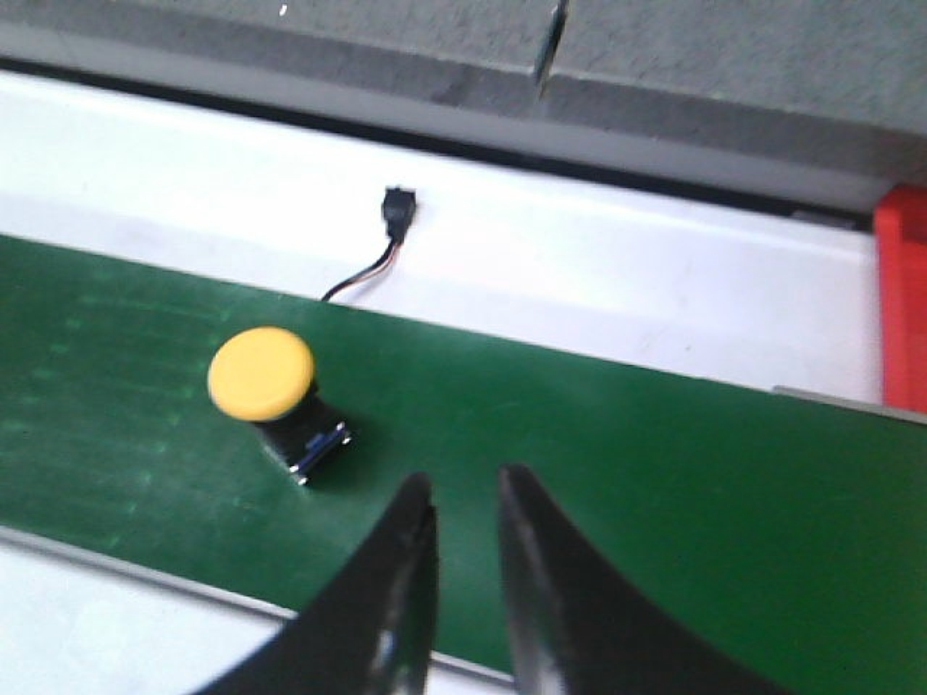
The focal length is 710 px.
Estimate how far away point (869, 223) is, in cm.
46.1
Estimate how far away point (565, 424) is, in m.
0.33
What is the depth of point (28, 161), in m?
0.51
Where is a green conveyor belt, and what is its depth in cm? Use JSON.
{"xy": [768, 514], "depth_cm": 30.3}
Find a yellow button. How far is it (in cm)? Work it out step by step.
Position in the image: (262, 372)
Edges: (224, 410), (298, 336)
Apparent size = √((298 - 224)² + (410 - 336)²) = 105 px
True size ≈ 3.8 cm
Distance from the camera = focal length · true size / apparent size = 710 · 3.8 / 105 = 25.7 cm
